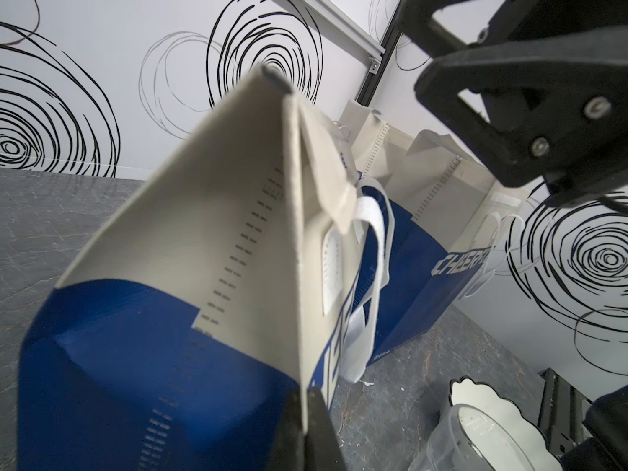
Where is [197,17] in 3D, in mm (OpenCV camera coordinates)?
(-215, -374, 512)

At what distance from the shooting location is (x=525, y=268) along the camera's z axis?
0.644 meters

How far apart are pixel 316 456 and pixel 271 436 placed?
3.2 cm

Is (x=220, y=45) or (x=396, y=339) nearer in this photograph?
(x=396, y=339)

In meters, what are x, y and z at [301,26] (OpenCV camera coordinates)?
(-0.030, -0.449, 0.651)

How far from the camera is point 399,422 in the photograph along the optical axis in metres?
0.343

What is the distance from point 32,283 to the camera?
0.923ft

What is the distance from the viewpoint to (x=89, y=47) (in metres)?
0.436

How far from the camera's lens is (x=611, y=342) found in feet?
1.850

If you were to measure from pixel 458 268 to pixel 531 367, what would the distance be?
1.554 feet

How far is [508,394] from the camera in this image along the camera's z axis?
1.609 ft

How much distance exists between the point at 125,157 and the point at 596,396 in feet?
3.416

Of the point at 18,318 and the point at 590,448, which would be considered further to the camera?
the point at 590,448

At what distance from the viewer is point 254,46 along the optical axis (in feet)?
1.982

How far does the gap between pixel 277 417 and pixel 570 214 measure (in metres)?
0.741

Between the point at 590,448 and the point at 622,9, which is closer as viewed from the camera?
the point at 622,9

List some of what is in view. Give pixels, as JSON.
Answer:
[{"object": "bag", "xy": [164, 333]}]

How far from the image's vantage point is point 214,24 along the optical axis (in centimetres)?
53.5
